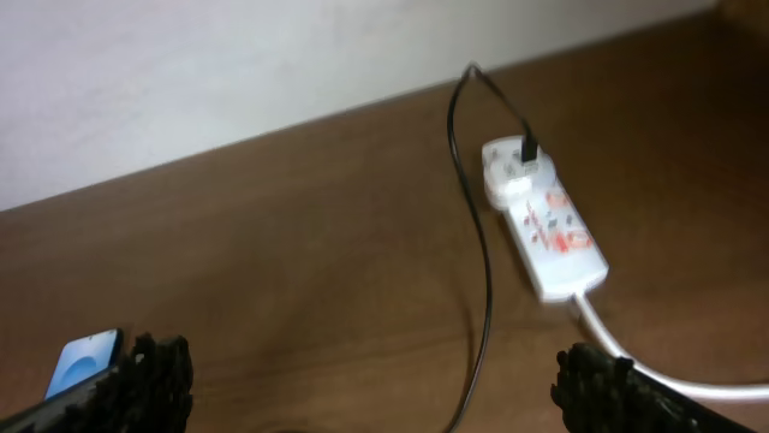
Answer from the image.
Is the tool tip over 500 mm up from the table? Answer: No
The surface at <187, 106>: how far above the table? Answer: 85 mm
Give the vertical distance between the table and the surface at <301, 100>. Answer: 40 mm
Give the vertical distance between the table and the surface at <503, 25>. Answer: 67 mm
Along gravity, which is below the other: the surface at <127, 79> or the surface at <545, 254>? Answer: The surface at <545, 254>
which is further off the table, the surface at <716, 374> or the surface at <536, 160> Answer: The surface at <536, 160>
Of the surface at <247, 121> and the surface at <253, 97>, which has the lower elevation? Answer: The surface at <247, 121>
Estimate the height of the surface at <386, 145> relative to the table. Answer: 0 mm
